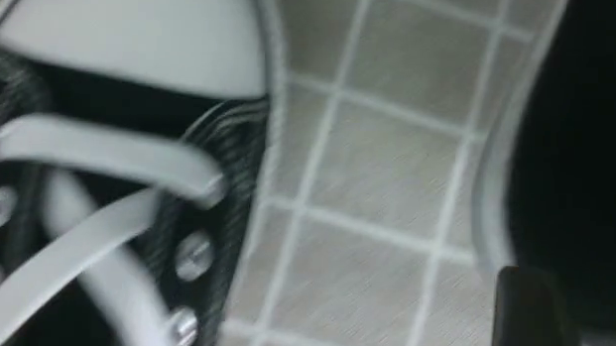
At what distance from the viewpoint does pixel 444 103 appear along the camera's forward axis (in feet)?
0.978

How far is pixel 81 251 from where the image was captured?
0.205 meters

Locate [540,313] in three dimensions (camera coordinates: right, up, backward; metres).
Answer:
(0.026, -0.016, -0.099)

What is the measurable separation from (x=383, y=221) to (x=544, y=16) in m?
0.094

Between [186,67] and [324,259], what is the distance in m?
0.086

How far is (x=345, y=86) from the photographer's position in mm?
293

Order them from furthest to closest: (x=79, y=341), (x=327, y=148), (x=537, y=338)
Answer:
(x=327, y=148) > (x=79, y=341) > (x=537, y=338)

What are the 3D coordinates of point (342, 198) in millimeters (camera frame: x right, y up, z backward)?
(11, -8, -289)

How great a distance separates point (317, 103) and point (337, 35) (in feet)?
0.080

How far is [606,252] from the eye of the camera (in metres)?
0.165

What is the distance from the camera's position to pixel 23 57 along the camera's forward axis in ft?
0.739

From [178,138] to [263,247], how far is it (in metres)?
0.069

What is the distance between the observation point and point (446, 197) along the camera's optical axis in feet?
0.967

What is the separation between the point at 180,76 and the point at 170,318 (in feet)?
0.198

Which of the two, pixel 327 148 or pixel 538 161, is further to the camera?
pixel 327 148

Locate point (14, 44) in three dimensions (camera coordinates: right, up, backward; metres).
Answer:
(-0.072, 0.032, -0.227)

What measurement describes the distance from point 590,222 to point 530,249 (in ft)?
0.063

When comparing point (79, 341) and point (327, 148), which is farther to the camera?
point (327, 148)

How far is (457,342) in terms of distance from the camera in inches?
11.43

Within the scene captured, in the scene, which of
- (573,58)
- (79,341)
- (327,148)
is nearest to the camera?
(573,58)

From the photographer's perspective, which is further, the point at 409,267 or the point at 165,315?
the point at 409,267

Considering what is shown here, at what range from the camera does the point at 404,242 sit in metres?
0.291

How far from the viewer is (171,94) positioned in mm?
226
